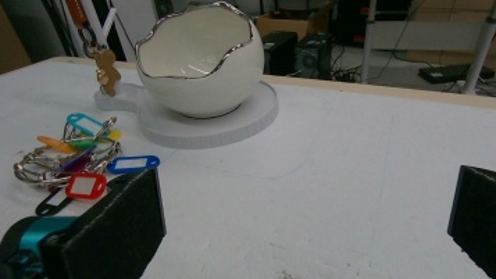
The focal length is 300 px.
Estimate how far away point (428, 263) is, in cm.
18.9
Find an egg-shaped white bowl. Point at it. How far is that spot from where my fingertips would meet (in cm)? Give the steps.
Where the fingertips would meet: at (297, 189), depth: about 11.2 cm
Egg-shaped white bowl: at (200, 49), depth: about 36.2 cm
Forward = object depth - fingertip depth = 36.2 - 11.2 = 25.0 cm
Right of the fingertips: about -9.6 cm
Down from the fingertips: about -15.0 cm
Total distance = sqrt(forward^2 + right^2 + down^2) = sqrt(25.0^2 + (-9.6)^2 + (-15.0)^2) = 30.7 cm
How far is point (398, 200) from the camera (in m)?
0.23
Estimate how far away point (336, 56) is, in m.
2.42
